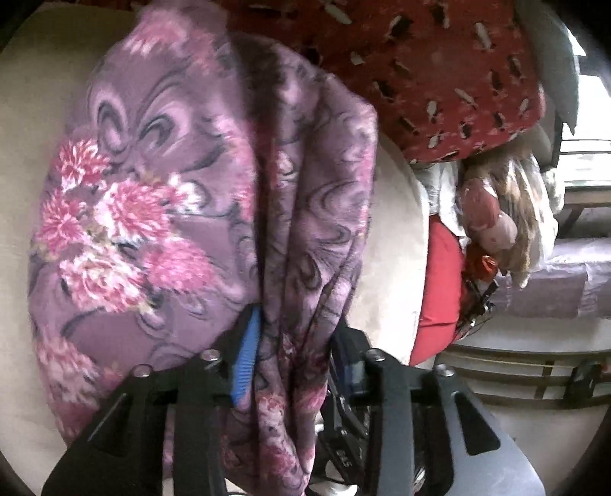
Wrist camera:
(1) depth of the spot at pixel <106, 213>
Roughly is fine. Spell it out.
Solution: three inches
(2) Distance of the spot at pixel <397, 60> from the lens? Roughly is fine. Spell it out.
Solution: seven inches
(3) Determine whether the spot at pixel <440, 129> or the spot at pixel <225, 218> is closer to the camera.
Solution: the spot at pixel <225, 218>
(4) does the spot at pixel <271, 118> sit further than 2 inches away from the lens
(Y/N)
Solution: Y
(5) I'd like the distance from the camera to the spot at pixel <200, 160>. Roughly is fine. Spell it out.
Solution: four inches
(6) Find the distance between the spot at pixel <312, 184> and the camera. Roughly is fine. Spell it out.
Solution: four inches
